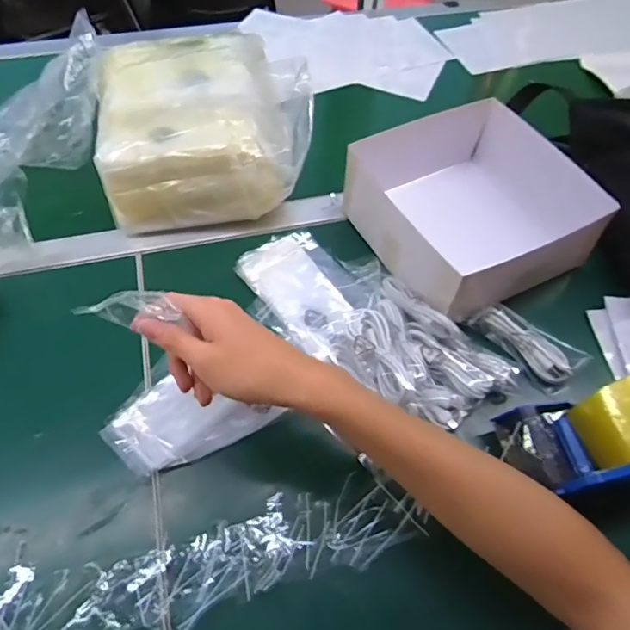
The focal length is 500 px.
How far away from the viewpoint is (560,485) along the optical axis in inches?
15.41

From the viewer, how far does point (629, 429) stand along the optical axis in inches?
15.18

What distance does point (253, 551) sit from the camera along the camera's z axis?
0.399m

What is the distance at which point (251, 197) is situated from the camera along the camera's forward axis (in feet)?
1.800

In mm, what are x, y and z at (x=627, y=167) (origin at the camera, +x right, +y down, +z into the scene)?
(363, -171, 580)

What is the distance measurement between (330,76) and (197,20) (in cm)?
72.1

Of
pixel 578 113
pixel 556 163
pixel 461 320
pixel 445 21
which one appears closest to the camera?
pixel 461 320

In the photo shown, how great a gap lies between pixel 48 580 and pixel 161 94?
480 mm

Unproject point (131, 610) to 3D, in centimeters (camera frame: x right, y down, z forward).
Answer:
(-13.7, 22.0, 37.2)

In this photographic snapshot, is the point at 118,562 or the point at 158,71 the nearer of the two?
the point at 118,562

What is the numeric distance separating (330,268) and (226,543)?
0.978 feet

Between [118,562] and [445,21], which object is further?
[445,21]

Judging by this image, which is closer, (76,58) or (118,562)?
(118,562)

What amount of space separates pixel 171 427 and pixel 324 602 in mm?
194

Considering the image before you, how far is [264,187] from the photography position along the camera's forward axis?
0.537m

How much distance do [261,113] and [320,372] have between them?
332mm

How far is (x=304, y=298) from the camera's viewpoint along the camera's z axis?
1.717 ft

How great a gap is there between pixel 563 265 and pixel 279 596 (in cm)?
43.1

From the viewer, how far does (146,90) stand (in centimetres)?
55.3

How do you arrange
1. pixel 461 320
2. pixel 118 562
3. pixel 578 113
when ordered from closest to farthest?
1. pixel 118 562
2. pixel 461 320
3. pixel 578 113

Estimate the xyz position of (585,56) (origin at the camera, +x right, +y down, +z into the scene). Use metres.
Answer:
(0.575, -0.550, 1.063)

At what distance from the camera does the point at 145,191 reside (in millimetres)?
535

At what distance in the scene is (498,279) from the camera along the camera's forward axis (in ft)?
1.794
